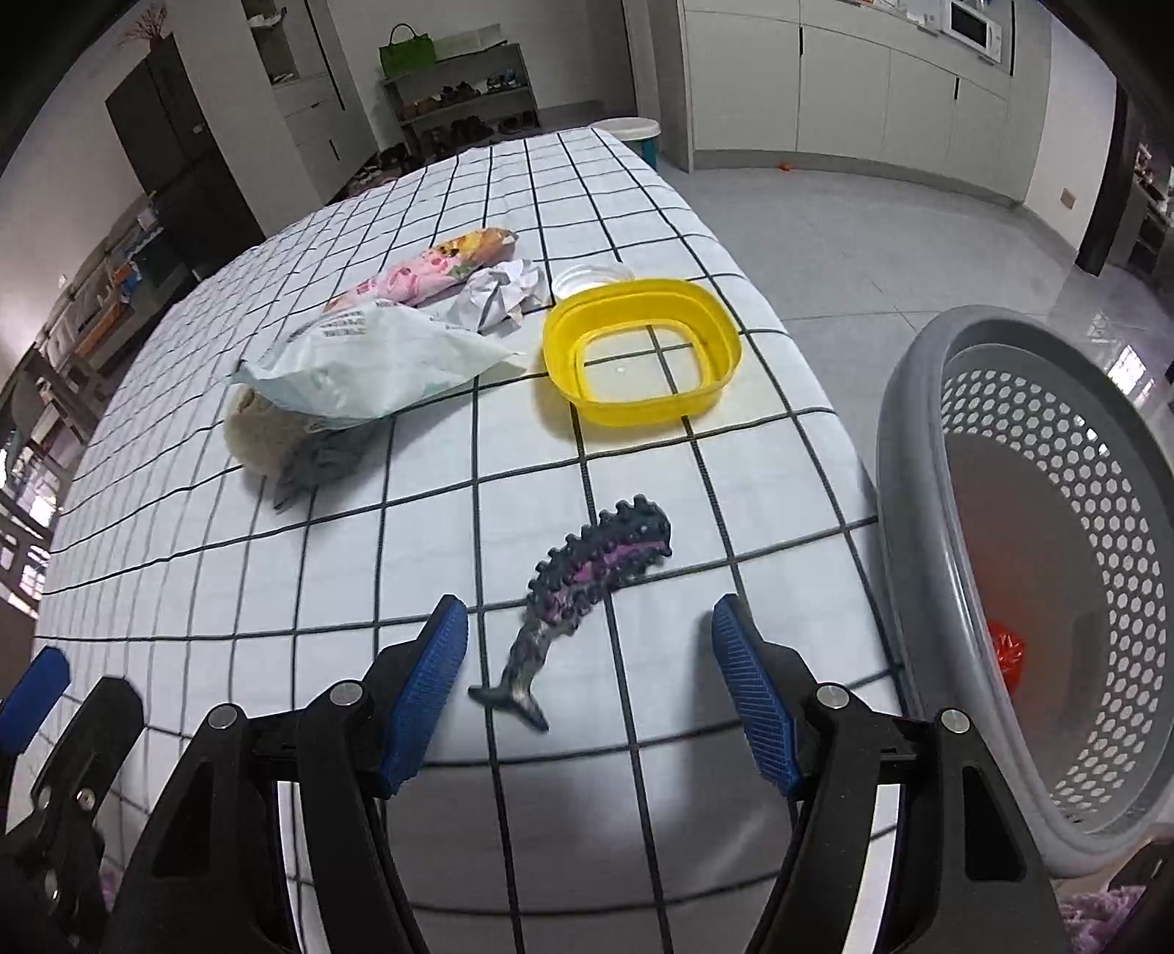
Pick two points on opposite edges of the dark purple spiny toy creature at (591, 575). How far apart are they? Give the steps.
True size: about 7.5 cm
Edge pixels: (497, 711), (646, 498)
Apparent size = sqrt((646 - 497)^2 + (711 - 498)^2) = 260 px
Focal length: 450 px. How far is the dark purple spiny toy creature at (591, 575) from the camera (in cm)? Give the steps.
Depth = focal length * true size / apparent size = 450 * 7.5 / 260 = 13.0 cm
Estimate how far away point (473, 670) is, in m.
0.12
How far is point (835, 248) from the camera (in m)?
0.94
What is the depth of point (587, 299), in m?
0.18
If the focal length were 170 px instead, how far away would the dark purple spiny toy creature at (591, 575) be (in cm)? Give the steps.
Depth = focal length * true size / apparent size = 170 * 7.5 / 260 = 4.9 cm
